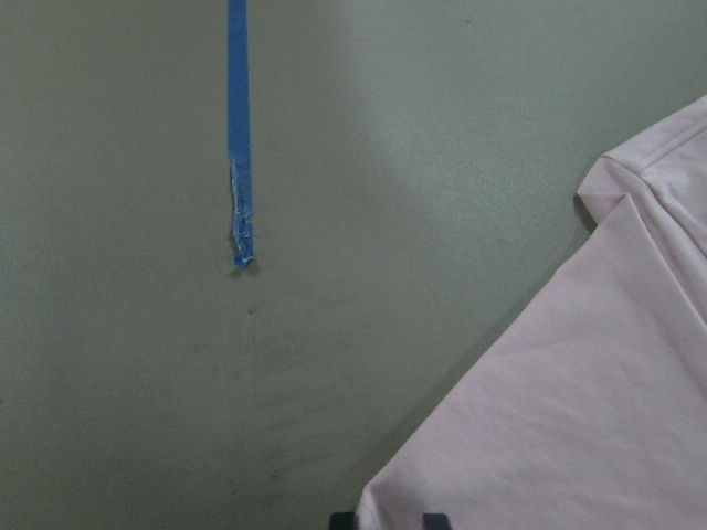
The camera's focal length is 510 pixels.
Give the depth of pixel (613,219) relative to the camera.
21 cm
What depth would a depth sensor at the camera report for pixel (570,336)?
19 cm
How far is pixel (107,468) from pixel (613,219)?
21 cm
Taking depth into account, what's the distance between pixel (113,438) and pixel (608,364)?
17 cm
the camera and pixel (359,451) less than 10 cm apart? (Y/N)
N
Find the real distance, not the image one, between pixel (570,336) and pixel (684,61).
18 cm
